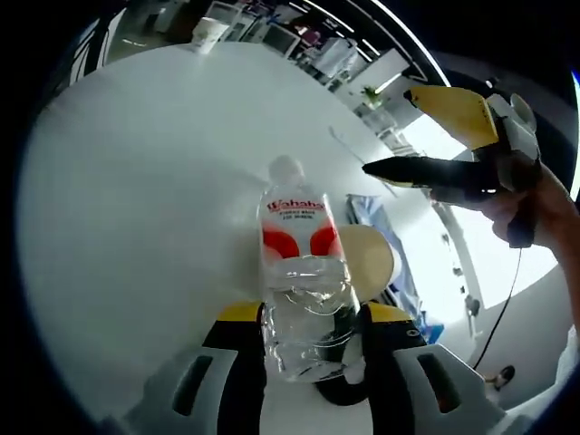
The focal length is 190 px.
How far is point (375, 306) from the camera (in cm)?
9.4
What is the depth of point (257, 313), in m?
0.086
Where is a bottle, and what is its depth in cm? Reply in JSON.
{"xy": [311, 307], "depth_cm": 9.5}
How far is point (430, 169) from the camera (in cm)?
14.0
